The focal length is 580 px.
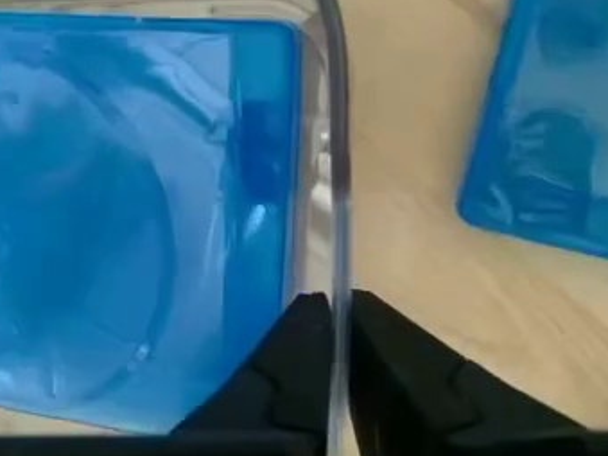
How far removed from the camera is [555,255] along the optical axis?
0.594 feet

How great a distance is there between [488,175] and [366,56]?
50 mm

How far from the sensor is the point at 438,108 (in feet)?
0.57

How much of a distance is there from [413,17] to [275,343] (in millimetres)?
122

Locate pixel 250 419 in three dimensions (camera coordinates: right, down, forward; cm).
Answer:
(-0.6, 2.0, 6.2)

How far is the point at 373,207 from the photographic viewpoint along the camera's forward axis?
18.7 cm

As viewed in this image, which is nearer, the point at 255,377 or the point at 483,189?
the point at 255,377

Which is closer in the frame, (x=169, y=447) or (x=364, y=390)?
(x=169, y=447)

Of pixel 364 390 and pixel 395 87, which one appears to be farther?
pixel 395 87

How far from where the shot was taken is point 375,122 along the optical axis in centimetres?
17.9

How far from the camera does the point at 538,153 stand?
16.4cm

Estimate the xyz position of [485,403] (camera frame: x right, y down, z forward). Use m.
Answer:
(0.020, 0.019, 0.066)

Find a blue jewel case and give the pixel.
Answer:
(20,198)

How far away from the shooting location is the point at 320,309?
0.10 metres

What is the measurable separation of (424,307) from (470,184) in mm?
45

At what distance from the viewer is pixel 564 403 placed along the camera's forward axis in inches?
7.64

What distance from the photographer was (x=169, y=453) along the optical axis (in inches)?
1.40

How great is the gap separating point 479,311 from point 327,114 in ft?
0.26
